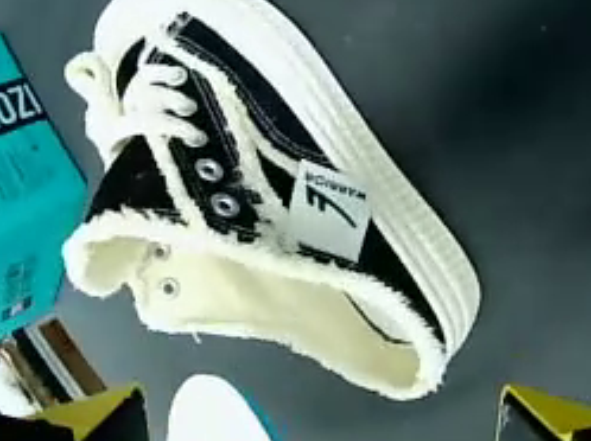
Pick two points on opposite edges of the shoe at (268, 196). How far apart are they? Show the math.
True span ≈ 13.7 cm
Opposite edges: (196, 332), (334, 75)
Span in the image = √((334 - 196)² + (332 - 75)²) = 292 px
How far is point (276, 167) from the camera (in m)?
0.20
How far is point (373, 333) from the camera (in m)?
0.25
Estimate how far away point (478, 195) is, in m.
0.21
